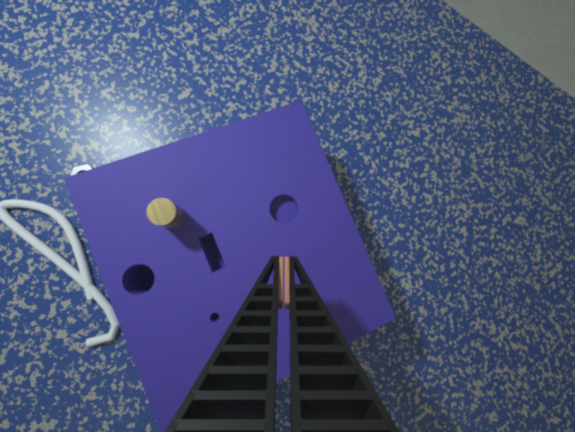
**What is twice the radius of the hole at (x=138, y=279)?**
2 centimetres.

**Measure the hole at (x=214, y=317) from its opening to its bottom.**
1 centimetre.

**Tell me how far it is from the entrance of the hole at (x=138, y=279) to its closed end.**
3 centimetres.

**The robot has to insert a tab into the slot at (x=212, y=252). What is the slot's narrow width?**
1 centimetre.

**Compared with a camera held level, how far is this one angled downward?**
79°.

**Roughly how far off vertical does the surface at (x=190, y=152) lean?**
90°.

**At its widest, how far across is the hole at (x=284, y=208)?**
2 centimetres.

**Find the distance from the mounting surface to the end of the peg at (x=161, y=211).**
2 centimetres.

